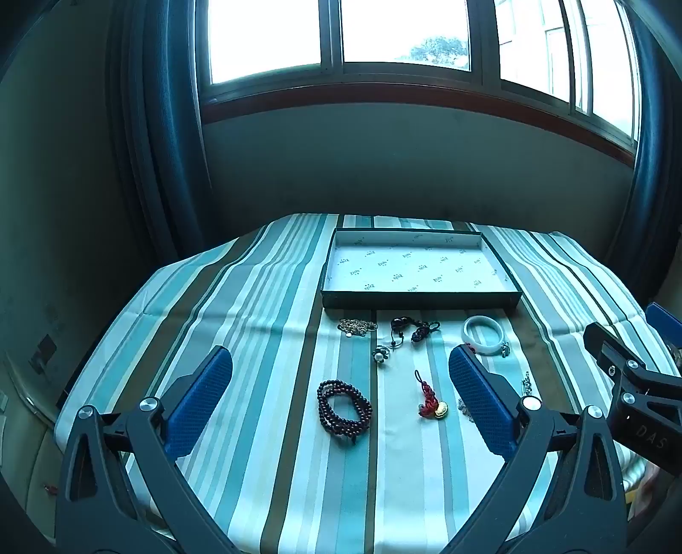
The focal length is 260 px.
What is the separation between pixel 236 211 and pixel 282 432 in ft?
3.059

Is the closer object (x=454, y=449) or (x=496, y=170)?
(x=454, y=449)

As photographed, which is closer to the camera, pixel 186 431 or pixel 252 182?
pixel 186 431

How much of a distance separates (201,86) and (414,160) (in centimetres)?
90.9

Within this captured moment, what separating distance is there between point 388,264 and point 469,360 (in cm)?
40.5

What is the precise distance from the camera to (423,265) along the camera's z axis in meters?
0.483

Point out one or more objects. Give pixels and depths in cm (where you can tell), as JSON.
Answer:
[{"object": "wide wood-silled window", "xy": [341, 38]}, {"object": "striped tablecloth", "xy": [264, 307], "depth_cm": 40.7}]

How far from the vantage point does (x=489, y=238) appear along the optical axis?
0.607 meters

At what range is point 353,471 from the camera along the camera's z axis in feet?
0.673

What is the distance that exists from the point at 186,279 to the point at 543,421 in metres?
0.573

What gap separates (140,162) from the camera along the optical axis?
1.874 feet

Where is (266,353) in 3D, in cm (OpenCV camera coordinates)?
(-10.1, 10.5, 33.3)

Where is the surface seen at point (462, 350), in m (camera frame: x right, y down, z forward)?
(0.050, 0.031, 0.098)

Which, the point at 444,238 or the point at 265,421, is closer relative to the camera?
the point at 265,421

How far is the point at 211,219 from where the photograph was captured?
2.905 feet

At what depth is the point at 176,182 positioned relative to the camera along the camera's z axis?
2.218 feet

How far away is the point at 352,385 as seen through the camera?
0.283 m

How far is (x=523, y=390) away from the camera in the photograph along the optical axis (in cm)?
25.1
